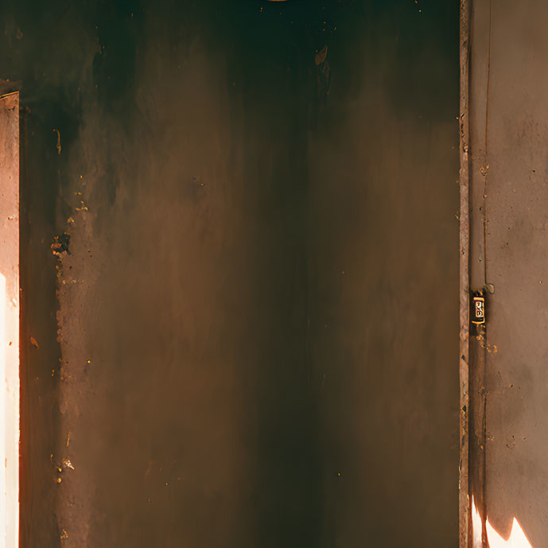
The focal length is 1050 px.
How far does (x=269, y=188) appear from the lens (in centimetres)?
450

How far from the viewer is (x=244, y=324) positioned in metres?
4.41

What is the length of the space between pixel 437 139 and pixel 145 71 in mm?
1172

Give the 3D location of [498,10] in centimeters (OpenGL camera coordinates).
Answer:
(72, 84, -355)

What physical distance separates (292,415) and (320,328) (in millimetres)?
397

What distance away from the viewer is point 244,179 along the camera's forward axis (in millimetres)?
4436

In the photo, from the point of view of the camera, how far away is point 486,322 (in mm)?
3521

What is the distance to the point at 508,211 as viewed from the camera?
3.50 metres

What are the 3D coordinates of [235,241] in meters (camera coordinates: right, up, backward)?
(-0.16, 0.13, -4.40)

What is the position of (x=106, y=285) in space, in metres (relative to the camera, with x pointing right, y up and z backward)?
(-0.65, -0.04, -4.08)

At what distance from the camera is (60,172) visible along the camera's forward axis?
4021 millimetres

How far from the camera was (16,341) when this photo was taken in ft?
12.9

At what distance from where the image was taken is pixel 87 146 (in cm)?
407

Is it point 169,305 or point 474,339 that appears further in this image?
point 169,305

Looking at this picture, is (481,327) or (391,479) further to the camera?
(391,479)

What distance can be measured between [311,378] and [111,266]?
3.38 feet

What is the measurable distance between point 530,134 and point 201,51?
1.49 metres

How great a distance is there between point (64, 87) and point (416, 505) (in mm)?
2129

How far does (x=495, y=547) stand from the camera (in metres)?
3.44

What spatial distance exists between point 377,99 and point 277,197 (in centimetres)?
57
